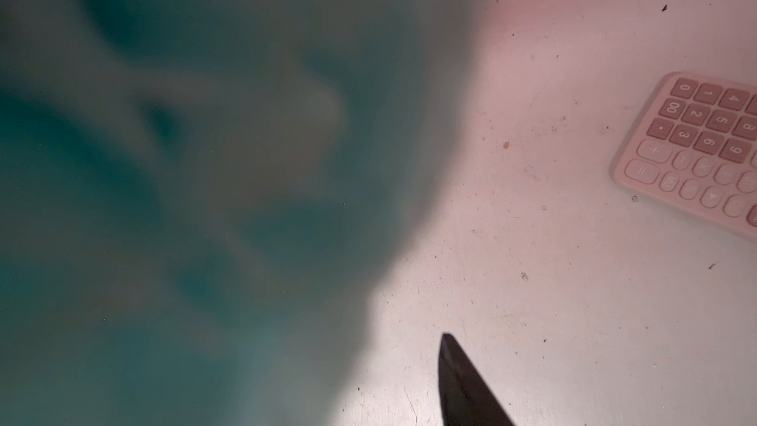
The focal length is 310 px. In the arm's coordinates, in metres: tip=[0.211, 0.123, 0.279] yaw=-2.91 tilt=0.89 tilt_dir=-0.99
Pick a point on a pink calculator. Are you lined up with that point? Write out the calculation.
Pink calculator: at (730, 159)
Where the gripper would land, going straight down: (471, 315)
Error right in the image ≈ 0.227 m
Error up in the image ≈ 0.121 m
Image right, in the arm's axes = (cos(yaw), sin(yaw)) = (cos(-2.91), sin(-2.91)) = (-0.973, -0.230)
Image up, in the arm's axes = (-sin(yaw), cos(yaw)) = (0.230, -0.973)
Move = error right · image right + error up · image up = 0.227 · (-0.973, -0.230) + 0.121 · (0.230, -0.973) = (-0.193, -0.170) m
Goal = tip + move = (0.211, 0.123) + (-0.193, -0.170) = (0.018, -0.047) m
Length of the move = √((-0.193)² + (-0.170)²) = 0.257 m
Lined up (within 0.02 m)? 0.257 ≥ 0.02, so no
